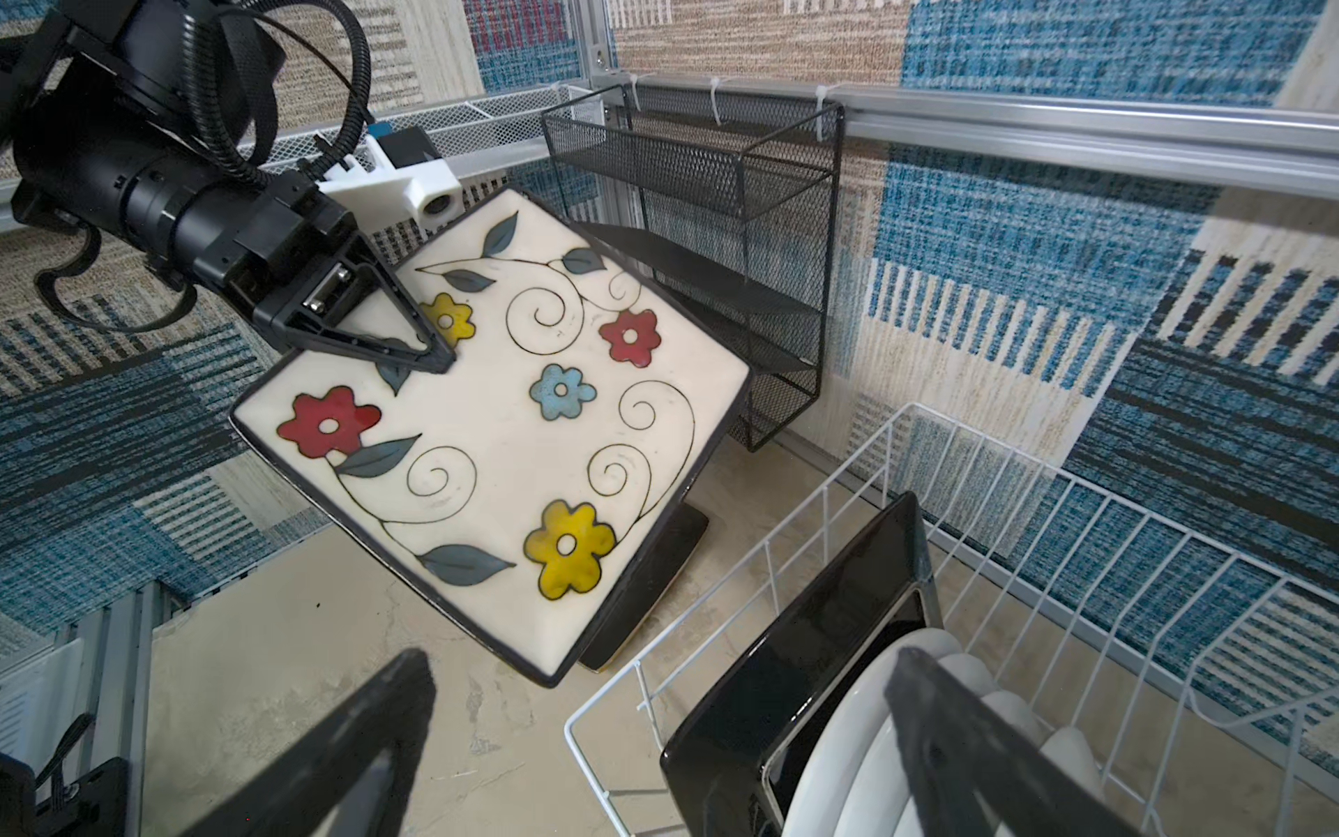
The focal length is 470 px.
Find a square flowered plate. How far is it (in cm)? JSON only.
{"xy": [504, 475], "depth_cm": 26.6}
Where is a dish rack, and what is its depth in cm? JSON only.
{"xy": [1164, 632], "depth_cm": 40.4}
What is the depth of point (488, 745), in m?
0.422
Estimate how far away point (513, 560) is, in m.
0.250
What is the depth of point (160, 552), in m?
0.585
